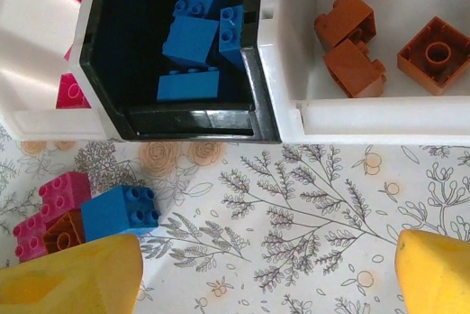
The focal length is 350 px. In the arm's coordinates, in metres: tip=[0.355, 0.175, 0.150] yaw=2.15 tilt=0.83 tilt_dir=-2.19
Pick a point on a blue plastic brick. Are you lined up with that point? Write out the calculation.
Blue plastic brick: at (124, 210)
Spot straight below the gripper: (349, 238)
Gap right in the picture ≈ -0.143 m
Gap up in the picture ≈ 0.021 m
Picture right, in the arm's axes = (cos(yaw), sin(yaw)) = (cos(2.15), sin(2.15)) = (-0.547, 0.837)
Picture up, in the arm's axes = (-sin(yaw), cos(yaw)) = (-0.837, -0.547)
Move = gap right * picture right + gap up * picture up = -0.143 * (-0.547, 0.837) + 0.021 * (-0.837, -0.547) = (0.061, -0.131) m
New position = tip + move = (0.355, 0.175) + (0.061, -0.131) = (0.416, 0.044) m
Distance to move = sqrt(0.061^2 + (-0.131)^2) = 0.145 m
Lined up (within 0.02 m)? 0.145 >= 0.02, so no
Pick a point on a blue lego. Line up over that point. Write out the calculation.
Blue lego: at (230, 16)
Spot straight below the gripper: (349, 238)
Gap right in the picture ≈ -0.055 m
Gap up in the picture ≈ 0.137 m
Picture right, in the arm's axes = (cos(yaw), sin(yaw)) = (cos(2.15), sin(2.15)) = (-0.547, 0.837)
Picture up, in the arm's axes = (-sin(yaw), cos(yaw)) = (-0.837, -0.547)
Move = gap right * picture right + gap up * picture up = -0.055 * (-0.547, 0.837) + 0.137 * (-0.837, -0.547) = (-0.085, -0.121) m
New position = tip + move = (0.355, 0.175) + (-0.085, -0.121) = (0.270, 0.054) m
Distance to move = sqrt((-0.085)^2 + (-0.121)^2) = 0.148 m
Lined up already (within 0.02 m)? 0.148 >= 0.02, so no
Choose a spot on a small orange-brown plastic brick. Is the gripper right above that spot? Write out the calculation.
Small orange-brown plastic brick: at (438, 55)
Spot straight below the gripper: (349, 238)
Gap right in the picture ≈ 0.064 m
Gap up in the picture ≈ 0.100 m
Picture right, in the arm's axes = (cos(yaw), sin(yaw)) = (cos(2.15), sin(2.15)) = (-0.547, 0.837)
Picture up, in the arm's axes = (-sin(yaw), cos(yaw)) = (-0.837, -0.547)
Move = gap right * picture right + gap up * picture up = 0.064 * (-0.547, 0.837) + 0.100 * (-0.837, -0.547) = (-0.119, -0.001) m
New position = tip + move = (0.355, 0.175) + (-0.119, -0.001) = (0.236, 0.174) m
Distance to move = sqrt((-0.119)^2 + (-0.001)^2) = 0.119 m
Lined up (within 0.02 m)? 0.119 >= 0.02, so no
